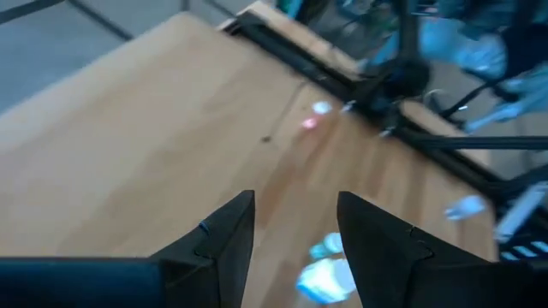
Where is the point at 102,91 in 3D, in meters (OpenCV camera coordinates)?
(-0.175, -0.065, 0.277)

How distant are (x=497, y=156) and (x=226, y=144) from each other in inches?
29.00

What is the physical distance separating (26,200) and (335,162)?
45.4 cm

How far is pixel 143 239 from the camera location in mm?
222

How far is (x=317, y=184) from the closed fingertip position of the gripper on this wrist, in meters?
0.397

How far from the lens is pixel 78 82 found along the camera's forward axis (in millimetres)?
273

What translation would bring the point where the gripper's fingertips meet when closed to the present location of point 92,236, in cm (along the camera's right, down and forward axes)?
(-15.1, 4.3, 10.1)

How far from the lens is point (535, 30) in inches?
13.09

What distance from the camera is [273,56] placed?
0.646 meters

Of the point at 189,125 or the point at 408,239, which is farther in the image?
the point at 189,125

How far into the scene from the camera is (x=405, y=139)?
0.650 m

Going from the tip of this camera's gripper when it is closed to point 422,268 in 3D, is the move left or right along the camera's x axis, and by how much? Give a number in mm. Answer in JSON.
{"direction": "right", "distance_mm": 20}

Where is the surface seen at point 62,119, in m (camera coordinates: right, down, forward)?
(-0.193, -0.034, 0.249)

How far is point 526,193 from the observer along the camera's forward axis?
1.961ft

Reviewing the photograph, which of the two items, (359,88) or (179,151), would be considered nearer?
(179,151)

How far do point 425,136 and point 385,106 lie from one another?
0.410 ft

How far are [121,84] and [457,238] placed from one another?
0.641 metres

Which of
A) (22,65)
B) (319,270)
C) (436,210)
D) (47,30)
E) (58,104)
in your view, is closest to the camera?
(58,104)

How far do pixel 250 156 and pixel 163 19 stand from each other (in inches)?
73.03

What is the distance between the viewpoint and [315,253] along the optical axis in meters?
0.429

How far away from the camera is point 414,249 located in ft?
0.206

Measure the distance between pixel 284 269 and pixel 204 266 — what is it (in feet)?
1.245

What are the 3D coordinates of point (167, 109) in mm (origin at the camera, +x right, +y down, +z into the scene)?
(-115, -49, 292)

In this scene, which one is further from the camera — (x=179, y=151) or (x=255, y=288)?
(x=255, y=288)

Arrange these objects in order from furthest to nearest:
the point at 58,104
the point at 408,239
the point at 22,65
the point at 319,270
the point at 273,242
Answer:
the point at 22,65 > the point at 273,242 > the point at 319,270 > the point at 58,104 > the point at 408,239

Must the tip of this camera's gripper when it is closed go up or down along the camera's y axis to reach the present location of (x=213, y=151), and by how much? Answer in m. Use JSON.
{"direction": "up", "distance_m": 0.024}

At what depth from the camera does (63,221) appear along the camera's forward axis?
20.9 cm
